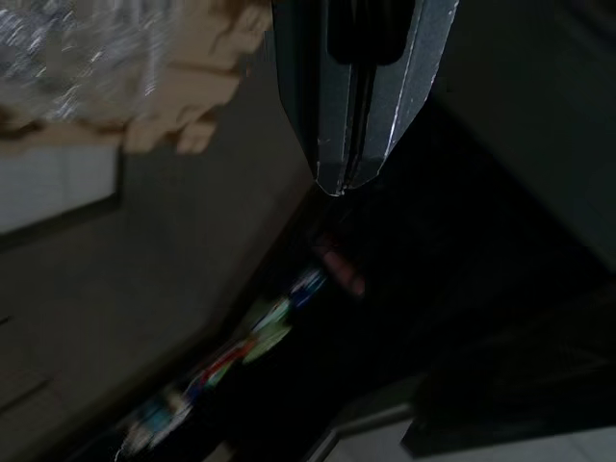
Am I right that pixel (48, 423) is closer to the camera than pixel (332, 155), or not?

nope

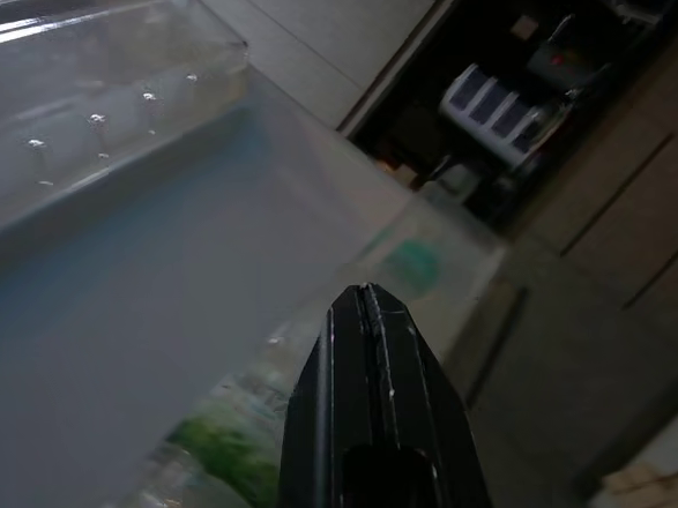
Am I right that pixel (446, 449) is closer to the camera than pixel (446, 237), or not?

yep

